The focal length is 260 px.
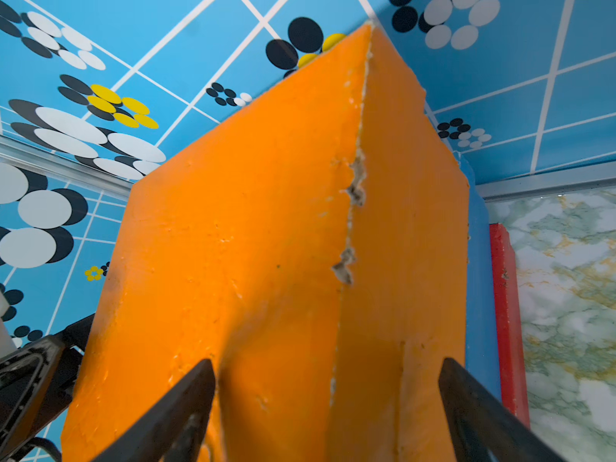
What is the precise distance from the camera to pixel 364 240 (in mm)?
85

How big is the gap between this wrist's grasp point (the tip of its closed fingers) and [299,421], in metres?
0.022

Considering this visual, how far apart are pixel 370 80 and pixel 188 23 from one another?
9.33 inches

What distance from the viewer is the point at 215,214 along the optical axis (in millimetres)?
145

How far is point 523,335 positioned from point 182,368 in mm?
369

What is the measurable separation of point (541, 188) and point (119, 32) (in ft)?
1.712

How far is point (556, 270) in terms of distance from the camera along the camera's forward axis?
29.6cm

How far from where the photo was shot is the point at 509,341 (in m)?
0.218

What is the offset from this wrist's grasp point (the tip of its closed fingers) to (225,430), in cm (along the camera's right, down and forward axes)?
(-3.6, 2.0, 0.3)

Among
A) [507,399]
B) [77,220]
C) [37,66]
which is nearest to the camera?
[507,399]

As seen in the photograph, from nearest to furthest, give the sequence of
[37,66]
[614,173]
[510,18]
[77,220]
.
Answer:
1. [510,18]
2. [614,173]
3. [37,66]
4. [77,220]

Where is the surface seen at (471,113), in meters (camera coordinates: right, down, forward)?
(0.180, -0.121, 0.274)

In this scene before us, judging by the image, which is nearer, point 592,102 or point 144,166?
point 592,102

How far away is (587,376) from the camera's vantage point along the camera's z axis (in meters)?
0.259

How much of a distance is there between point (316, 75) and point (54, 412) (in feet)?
1.118

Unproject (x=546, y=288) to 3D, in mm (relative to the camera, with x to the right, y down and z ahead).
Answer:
(287, 65, 299)

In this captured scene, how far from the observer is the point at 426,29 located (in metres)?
0.204

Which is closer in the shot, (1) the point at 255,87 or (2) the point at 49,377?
(2) the point at 49,377

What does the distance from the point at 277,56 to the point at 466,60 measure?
0.177 m

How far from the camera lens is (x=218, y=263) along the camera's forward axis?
129 mm

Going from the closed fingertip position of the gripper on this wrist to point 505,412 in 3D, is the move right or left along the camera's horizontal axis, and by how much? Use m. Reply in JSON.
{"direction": "right", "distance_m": 0.046}

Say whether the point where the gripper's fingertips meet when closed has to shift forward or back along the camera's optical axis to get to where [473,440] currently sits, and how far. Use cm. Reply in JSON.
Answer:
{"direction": "back", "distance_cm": 2.1}

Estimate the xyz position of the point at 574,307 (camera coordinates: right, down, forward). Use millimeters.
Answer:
(302, 81, 278)

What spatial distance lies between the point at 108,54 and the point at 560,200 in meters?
0.562

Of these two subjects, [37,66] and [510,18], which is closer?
[510,18]

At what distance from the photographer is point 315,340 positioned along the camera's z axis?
79 mm

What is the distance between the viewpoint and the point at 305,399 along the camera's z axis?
76 mm
